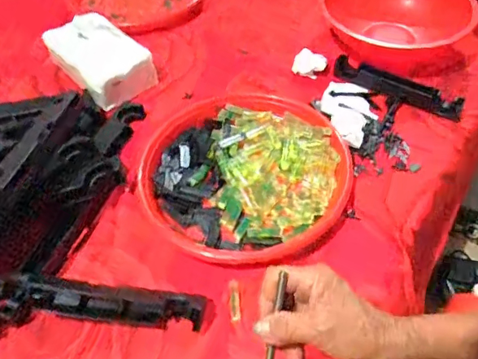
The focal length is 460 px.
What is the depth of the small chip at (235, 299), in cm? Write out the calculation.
Endpoints: (234, 281), (235, 322)
True size ≈ 4.1 cm
Size in the image = √((235 - 234)² + (322 - 281)²) = 41 px
Depth = focal length · true size / size in the image = 460 · 4.1 / 41 = 46.0 cm
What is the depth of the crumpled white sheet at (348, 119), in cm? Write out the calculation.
Endpoints: (325, 88), (376, 120)
True size ≈ 8.6 cm
Size in the image = √((376 - 325)² + (120 - 88)²) = 60 px
Depth = focal length · true size / size in the image = 460 · 8.6 / 60 = 65.9 cm
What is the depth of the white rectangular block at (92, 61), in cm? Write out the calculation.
Endpoints: (67, 22), (140, 94)
True size ≈ 15.2 cm
Size in the image = √((140 - 67)² + (94 - 22)²) = 103 px
Depth = focal length · true size / size in the image = 460 · 15.2 / 103 = 67.9 cm
